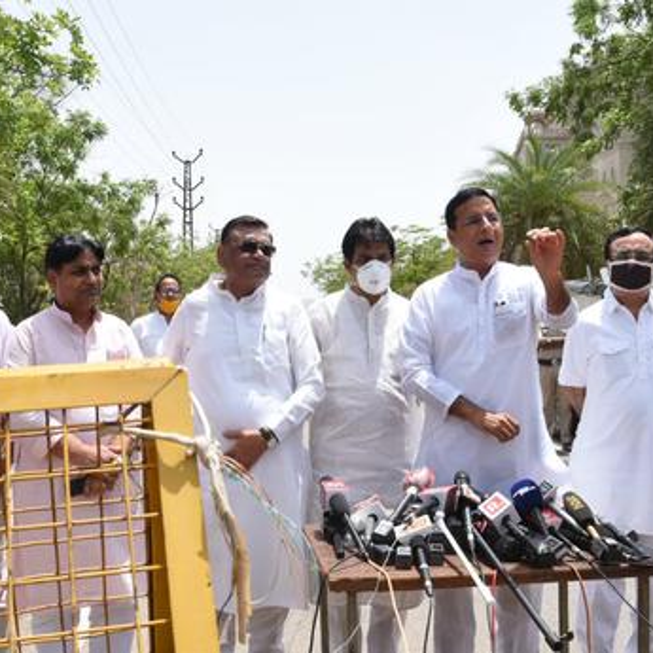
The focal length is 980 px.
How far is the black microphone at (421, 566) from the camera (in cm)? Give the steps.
Edges: (419, 541), (428, 596)
Physical size parallel to the image plane ~ 15.2 cm
Size in pixels = sqrt((428 - 419)**2 + (596 - 541)**2) = 56 px
Depth = focal length * physical size / size in pixels = 980 * 15.2 / 56 = 266.0 cm
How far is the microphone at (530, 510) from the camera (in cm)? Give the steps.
Edges: (528, 479), (540, 534)
Physical size parallel to the image plane ~ 17.1 cm
Size in pixels = sqrt((540 - 528)**2 + (534 - 479)**2) = 56 px
Depth = focal length * physical size / size in pixels = 980 * 17.1 / 56 = 299.2 cm
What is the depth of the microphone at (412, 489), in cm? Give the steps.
Edges: (425, 467), (374, 544)
Physical size parallel to the image plane ~ 28.5 cm
Size in pixels = sqrt((425 - 374)**2 + (544 - 467)**2) = 92 px
Depth = focal length * physical size / size in pixels = 980 * 28.5 / 92 = 303.6 cm
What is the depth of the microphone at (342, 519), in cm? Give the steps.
Edges: (328, 477), (357, 557)
Physical size parallel to the image plane ~ 26.0 cm
Size in pixels = sqrt((357 - 328)**2 + (557 - 477)**2) = 85 px
Depth = focal length * physical size / size in pixels = 980 * 26.0 / 85 = 299.8 cm
